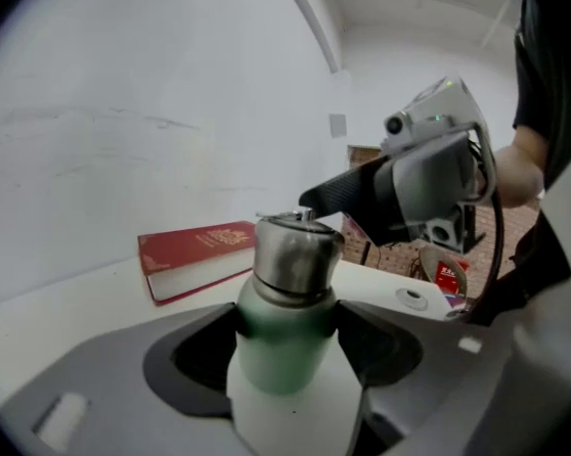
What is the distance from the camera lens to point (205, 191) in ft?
1.243

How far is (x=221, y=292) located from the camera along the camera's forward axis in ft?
0.697

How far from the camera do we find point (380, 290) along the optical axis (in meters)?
0.243

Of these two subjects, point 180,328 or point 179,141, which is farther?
point 179,141

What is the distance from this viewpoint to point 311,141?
957mm

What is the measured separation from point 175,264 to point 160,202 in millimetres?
196

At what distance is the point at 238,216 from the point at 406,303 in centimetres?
50.5

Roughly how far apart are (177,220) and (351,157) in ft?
5.487

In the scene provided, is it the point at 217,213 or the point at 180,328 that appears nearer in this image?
the point at 180,328

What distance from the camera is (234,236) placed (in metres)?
0.306

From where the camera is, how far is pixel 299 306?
0.089 m

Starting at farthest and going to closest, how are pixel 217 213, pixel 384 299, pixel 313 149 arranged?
pixel 313 149 → pixel 217 213 → pixel 384 299

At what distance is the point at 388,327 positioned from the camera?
0.213ft

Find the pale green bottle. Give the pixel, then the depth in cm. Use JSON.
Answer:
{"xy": [277, 363], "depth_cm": 9.1}

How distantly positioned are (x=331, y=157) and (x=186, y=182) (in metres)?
1.410

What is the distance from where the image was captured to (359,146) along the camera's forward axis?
1.328m

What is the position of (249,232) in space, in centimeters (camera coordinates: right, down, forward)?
(-8.2, 1.0, 34.1)

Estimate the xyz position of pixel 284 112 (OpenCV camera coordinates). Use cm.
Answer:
(0.0, -52.8, 61.4)
